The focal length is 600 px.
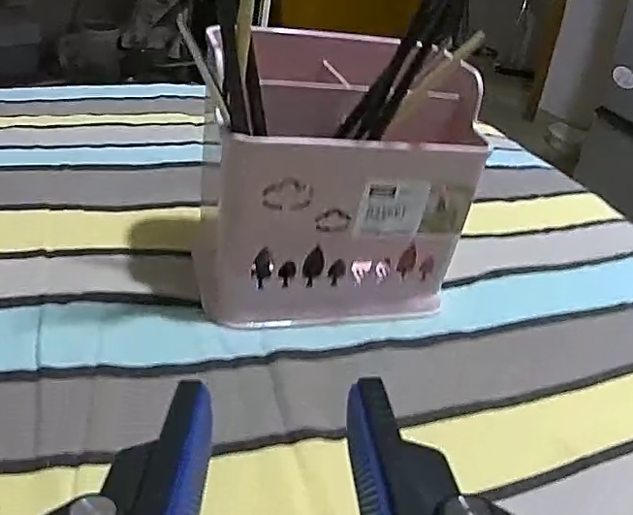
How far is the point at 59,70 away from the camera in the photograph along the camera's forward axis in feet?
4.880

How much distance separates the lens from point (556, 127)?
2891 millimetres

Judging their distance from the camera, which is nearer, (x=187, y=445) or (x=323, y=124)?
(x=187, y=445)

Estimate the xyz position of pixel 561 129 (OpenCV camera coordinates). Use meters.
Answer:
(1.282, -0.653, 2.870)

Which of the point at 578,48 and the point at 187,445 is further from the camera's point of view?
the point at 578,48

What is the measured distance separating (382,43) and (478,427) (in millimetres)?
230

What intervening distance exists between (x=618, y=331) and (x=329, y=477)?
23.6cm

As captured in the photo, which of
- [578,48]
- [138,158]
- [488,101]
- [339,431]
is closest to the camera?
[339,431]

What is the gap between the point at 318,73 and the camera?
347 mm

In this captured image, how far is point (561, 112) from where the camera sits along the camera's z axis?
10.020ft

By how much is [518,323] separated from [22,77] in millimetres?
1505

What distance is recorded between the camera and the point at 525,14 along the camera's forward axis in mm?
3765

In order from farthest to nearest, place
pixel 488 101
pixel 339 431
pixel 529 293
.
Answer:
pixel 488 101, pixel 529 293, pixel 339 431

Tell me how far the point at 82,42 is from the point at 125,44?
13.0 centimetres

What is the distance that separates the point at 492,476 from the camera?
261mm

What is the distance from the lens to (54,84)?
4.774 ft

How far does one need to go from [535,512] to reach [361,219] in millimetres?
170

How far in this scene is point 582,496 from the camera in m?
0.254

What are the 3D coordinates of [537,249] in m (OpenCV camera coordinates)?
(0.170, -0.005, 0.437)

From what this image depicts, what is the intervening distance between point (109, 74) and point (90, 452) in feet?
4.764

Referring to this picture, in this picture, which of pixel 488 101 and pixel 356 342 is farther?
pixel 488 101

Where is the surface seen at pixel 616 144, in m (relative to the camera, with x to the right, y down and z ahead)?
(0.682, -0.251, 1.215)

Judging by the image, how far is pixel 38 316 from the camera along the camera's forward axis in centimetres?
29.1
